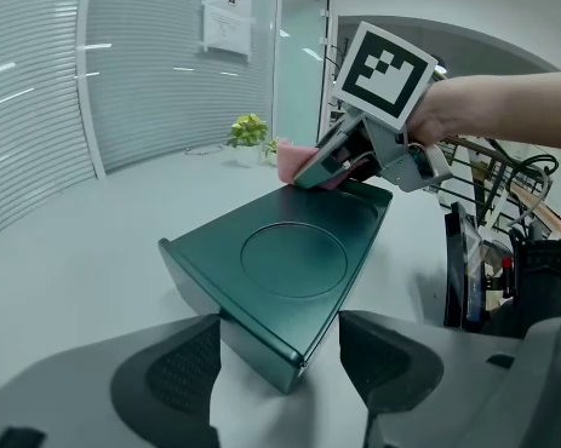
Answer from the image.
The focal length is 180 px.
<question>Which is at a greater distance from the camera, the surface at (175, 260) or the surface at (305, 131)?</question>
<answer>the surface at (305, 131)</answer>
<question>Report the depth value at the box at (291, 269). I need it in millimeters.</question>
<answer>106 mm</answer>
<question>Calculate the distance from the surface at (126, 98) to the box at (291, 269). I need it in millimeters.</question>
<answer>855 mm</answer>
